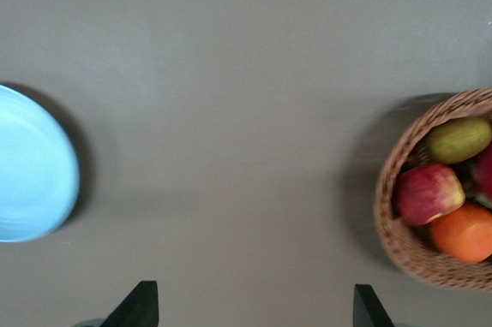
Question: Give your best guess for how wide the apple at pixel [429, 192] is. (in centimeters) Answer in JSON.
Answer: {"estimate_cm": 7.1}

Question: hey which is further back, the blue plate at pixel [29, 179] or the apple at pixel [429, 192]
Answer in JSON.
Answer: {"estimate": "blue plate"}

